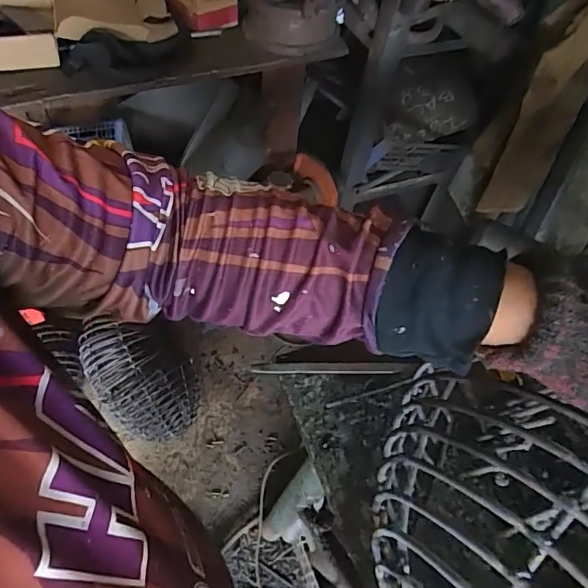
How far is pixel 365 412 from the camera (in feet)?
1.556

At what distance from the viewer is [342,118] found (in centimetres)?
144.5

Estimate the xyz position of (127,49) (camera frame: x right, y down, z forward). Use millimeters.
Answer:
(-334, -491, 886)

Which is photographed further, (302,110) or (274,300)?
(302,110)

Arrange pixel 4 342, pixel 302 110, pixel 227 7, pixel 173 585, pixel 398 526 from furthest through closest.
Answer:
pixel 302 110 → pixel 227 7 → pixel 398 526 → pixel 173 585 → pixel 4 342

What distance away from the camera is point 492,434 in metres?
0.471

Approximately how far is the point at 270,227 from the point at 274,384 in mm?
1189

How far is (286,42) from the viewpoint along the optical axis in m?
1.000

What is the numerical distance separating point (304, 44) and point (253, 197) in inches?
34.04

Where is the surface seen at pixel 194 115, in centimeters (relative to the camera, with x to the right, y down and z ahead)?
(-30.9, -55.7, 142.1)

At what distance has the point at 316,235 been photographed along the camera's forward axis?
0.917 feet

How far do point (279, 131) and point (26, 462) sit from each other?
4.393ft

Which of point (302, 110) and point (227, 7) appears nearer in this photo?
point (227, 7)

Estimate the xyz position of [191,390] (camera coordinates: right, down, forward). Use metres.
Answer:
(-0.270, 0.244, 1.266)

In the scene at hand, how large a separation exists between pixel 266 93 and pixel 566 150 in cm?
74.4

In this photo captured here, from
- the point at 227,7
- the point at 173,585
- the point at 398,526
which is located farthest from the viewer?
the point at 227,7

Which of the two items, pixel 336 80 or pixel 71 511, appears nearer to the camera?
pixel 71 511

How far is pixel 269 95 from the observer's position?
1317mm

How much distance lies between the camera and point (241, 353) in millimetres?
1467

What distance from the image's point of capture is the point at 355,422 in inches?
18.45

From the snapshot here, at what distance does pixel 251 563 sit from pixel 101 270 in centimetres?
112.7

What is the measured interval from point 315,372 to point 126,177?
27.9cm

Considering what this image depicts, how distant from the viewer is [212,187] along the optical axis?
0.293 metres
